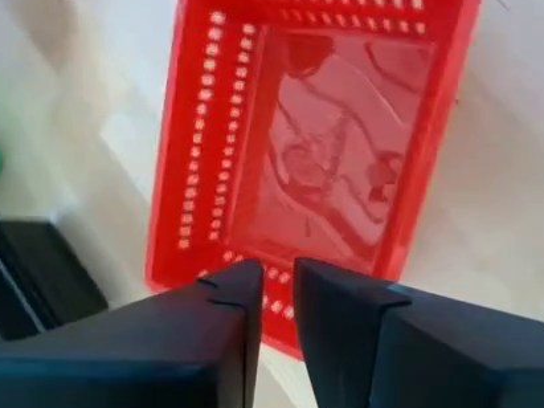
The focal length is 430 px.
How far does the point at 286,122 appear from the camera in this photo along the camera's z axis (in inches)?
9.45

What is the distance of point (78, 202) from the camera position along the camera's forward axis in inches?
12.89

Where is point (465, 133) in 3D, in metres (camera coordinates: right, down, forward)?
(0.093, -0.034, 0.215)

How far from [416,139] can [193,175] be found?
0.365 ft

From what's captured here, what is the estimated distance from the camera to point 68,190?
1.084 feet

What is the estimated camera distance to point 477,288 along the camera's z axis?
225 mm

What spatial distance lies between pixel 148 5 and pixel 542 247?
264 millimetres

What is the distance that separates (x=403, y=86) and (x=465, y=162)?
0.048 m

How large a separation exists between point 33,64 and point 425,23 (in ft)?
0.968

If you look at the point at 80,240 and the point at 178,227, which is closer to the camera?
the point at 178,227

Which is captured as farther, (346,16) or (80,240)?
(80,240)

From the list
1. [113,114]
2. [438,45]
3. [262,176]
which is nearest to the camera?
[438,45]

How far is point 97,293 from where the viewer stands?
31.0cm

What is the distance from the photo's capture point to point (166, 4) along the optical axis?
0.883ft

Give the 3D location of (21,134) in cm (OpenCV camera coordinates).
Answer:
(-21.1, -5.9, 34.5)

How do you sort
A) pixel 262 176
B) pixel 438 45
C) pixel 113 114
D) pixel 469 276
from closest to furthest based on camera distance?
pixel 438 45 < pixel 469 276 < pixel 262 176 < pixel 113 114

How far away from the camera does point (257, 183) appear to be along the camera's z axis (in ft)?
0.828

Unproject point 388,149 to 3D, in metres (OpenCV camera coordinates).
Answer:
(0.058, -0.028, 0.221)

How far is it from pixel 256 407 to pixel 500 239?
184 mm

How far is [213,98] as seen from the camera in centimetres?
22.1

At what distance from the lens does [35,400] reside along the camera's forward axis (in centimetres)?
3.4

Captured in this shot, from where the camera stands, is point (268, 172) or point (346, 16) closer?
point (346, 16)

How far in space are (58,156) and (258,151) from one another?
0.182m
